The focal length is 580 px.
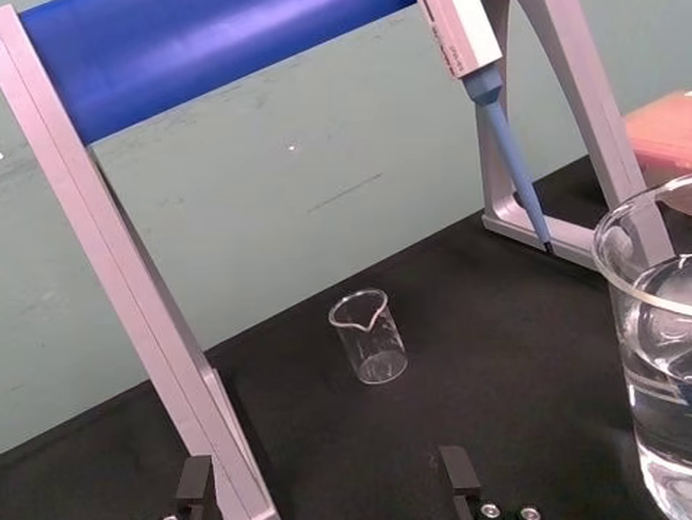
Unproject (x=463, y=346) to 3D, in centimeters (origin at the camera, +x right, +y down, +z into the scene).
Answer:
(7.2, 5.3, 36.0)

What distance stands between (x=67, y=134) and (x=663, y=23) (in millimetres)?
875

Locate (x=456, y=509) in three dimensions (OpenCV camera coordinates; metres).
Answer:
(0.031, 0.070, 0.163)

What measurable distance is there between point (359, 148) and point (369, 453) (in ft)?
1.595

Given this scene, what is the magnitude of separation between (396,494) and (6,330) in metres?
0.586

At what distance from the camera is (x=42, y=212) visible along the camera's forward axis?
0.630 meters

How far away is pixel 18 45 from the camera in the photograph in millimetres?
231

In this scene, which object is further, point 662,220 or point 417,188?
point 417,188

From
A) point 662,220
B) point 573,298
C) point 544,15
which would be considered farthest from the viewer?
point 573,298

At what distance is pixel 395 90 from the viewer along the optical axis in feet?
2.371

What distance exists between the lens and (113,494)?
354 millimetres

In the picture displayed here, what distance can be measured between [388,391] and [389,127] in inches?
18.22

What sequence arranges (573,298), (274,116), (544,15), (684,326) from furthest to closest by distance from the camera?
(274,116)
(573,298)
(544,15)
(684,326)

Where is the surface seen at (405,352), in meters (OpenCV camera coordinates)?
(0.037, 0.058, 0.369)

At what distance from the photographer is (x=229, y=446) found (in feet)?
0.937

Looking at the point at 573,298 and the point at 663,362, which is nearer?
the point at 663,362

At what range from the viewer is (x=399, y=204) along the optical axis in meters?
0.794

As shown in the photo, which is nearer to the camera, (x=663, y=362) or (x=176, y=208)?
(x=663, y=362)

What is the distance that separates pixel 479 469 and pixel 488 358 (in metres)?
0.075

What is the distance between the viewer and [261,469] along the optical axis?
338mm

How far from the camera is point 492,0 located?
0.334 meters

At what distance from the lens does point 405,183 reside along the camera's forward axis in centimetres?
78.4

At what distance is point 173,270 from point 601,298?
522mm
